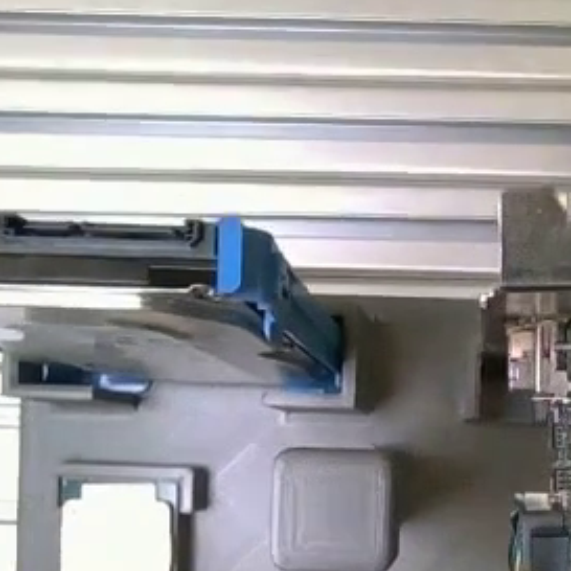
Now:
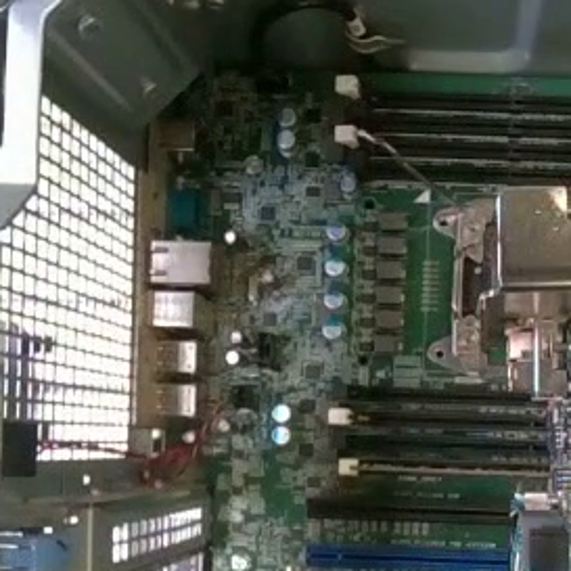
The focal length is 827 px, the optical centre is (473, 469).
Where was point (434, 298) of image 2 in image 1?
out of view
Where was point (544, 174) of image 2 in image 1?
out of view
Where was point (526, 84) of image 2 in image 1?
out of view
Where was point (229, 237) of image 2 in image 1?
out of view
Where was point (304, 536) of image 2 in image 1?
out of view
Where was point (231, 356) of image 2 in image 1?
out of view
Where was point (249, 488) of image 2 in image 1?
out of view
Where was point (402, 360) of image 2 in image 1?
out of view
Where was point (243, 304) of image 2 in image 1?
out of view
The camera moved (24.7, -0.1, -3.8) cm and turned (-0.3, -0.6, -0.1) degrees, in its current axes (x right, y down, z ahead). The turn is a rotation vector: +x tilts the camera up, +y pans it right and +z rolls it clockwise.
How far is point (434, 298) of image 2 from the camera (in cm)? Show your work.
Match in image 1: out of view, so can't triangulate
Depth by eye ~ 34.8 cm
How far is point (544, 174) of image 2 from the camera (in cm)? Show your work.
Match in image 1: out of view, so can't triangulate
Depth by eye ~ 34.4 cm
